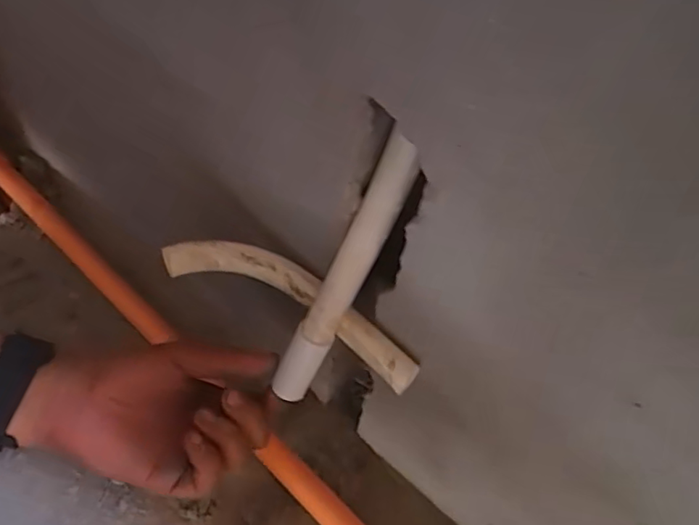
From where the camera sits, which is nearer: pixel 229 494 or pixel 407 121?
pixel 407 121

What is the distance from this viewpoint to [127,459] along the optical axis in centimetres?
34.3

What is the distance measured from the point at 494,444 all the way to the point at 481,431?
1.1 centimetres

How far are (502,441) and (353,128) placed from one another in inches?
8.20

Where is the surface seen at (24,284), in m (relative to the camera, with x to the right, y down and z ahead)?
(-0.349, 0.024, 0.606)

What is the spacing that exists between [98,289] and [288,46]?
433mm

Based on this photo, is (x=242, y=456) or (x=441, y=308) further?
(x=242, y=456)

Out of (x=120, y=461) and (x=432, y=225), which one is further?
(x=120, y=461)

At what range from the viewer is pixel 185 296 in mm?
593

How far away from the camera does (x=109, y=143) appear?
1.657ft

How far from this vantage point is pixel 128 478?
13.43 inches

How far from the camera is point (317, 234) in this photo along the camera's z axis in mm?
327

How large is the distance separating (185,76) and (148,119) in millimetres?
124

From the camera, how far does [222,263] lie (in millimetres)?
358

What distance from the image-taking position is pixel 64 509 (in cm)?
47.7

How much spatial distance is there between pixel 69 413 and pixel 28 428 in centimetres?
2.2

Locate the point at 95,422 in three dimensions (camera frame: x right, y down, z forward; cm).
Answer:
(-15.5, 9.8, 34.5)

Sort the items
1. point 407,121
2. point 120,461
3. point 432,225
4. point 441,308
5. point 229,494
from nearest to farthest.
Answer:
point 407,121 → point 432,225 → point 441,308 → point 120,461 → point 229,494

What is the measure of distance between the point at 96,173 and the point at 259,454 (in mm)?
334

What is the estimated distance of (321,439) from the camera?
521mm

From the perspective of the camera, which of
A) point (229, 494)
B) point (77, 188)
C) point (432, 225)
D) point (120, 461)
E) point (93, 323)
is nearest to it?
point (432, 225)

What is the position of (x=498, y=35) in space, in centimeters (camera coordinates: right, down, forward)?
(4.3, -6.6, 16.5)

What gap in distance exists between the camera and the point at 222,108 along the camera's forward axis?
0.308m
